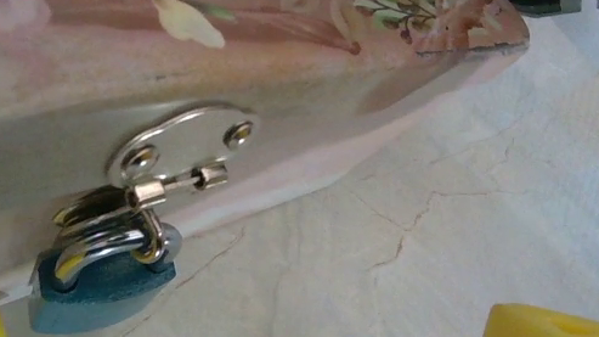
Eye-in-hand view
Prompt: What direction should the gripper shift laterally to get farther from the pink illustrated tin located at (x=162, y=4)?
Response: Right

Prompt: Please indicate whether the robot's gripper is to the left or right of the small blue-grey padlock located at (x=101, y=286) in the image.
Response: Right

Prompt: Is the metal hasp located at (x=176, y=135) farther than 0.028 meters from the gripper's fingertips by straight-line distance?
Response: Yep

Prompt: In the photo, compared with the metal hasp located at (x=176, y=135), is the small blue-grey padlock located at (x=101, y=286) down or up?
Response: Down

